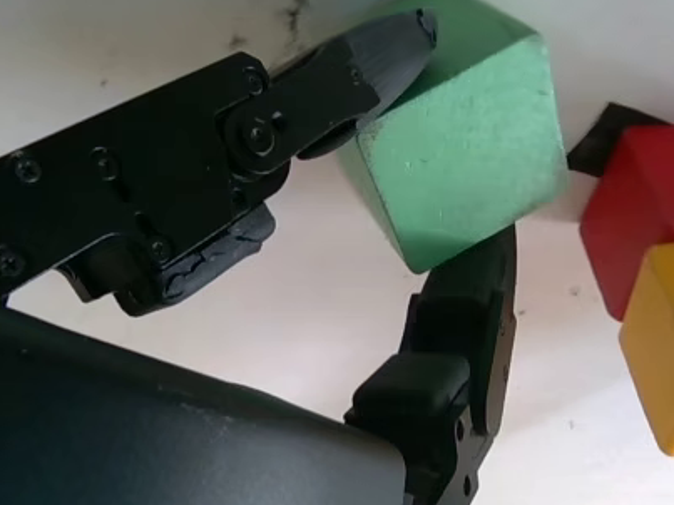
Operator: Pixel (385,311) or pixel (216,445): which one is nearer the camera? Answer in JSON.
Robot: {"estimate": "pixel (216,445)"}
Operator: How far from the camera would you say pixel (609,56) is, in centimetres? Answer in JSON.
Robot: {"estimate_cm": 19.8}
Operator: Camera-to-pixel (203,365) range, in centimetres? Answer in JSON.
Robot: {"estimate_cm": 32.0}
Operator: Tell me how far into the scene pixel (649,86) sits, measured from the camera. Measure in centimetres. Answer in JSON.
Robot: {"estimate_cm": 20.7}
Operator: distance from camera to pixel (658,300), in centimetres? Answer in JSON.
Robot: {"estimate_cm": 18.6}
